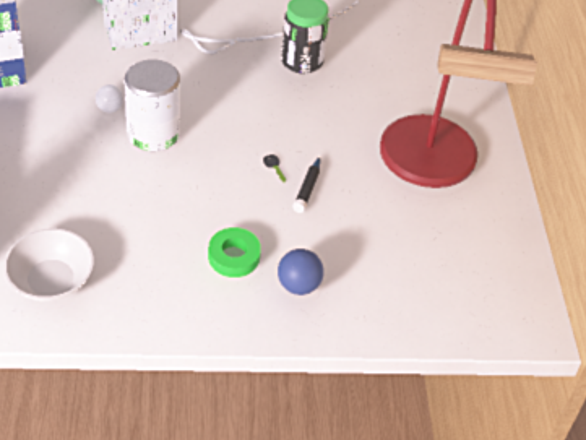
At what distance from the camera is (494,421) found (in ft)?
5.485

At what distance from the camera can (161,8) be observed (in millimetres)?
1569

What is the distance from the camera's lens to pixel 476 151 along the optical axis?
1.496 metres

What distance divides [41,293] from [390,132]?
1.736 feet

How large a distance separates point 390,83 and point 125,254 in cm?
49.5

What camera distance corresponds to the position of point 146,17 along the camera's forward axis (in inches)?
61.89

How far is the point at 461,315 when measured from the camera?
1333 millimetres

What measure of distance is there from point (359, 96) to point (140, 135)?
336mm

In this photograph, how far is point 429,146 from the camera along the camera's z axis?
58.62 inches

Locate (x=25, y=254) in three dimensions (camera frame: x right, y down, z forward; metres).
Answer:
(-0.330, 0.042, 1.318)

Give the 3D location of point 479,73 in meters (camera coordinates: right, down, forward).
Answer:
(0.179, -0.140, 1.041)

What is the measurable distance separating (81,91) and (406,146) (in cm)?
47.0

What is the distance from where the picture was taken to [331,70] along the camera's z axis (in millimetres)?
1607

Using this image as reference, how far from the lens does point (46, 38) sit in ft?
5.274
